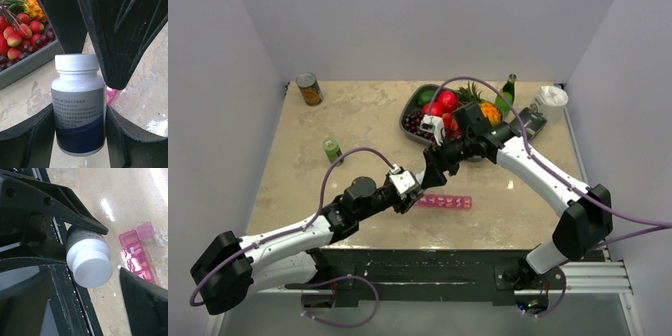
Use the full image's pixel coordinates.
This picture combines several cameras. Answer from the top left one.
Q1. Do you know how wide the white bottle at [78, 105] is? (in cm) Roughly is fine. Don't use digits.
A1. Five centimetres

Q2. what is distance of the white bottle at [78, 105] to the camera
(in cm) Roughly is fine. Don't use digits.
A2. Ten centimetres

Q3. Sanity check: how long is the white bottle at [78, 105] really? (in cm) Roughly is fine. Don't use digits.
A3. Nine centimetres

